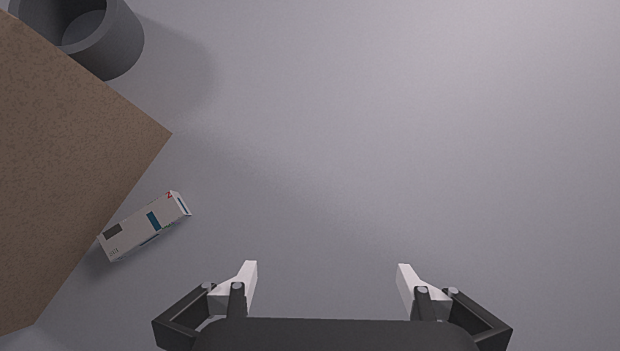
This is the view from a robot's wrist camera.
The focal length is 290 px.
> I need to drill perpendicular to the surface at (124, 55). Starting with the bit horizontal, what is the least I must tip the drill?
about 0 degrees
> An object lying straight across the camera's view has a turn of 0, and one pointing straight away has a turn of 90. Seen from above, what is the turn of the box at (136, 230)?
about 34 degrees
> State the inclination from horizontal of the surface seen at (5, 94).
about 90 degrees
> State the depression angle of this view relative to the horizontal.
about 80 degrees
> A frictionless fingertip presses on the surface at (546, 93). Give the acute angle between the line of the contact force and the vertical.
about 0 degrees
